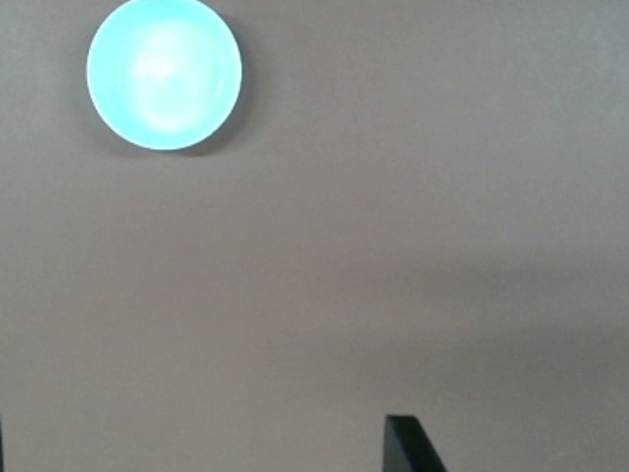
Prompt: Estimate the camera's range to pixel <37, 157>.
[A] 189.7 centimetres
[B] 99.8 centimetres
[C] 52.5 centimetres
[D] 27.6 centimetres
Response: [C]

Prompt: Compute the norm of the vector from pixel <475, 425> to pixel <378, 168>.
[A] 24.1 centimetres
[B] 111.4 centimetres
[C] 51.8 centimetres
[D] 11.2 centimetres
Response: [A]

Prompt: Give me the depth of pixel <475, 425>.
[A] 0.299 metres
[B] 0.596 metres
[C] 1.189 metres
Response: [B]

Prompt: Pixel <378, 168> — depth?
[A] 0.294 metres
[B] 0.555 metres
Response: [B]

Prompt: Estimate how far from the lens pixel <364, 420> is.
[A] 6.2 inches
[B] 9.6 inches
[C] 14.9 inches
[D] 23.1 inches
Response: [D]

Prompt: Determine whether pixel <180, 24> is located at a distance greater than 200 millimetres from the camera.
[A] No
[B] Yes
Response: [B]

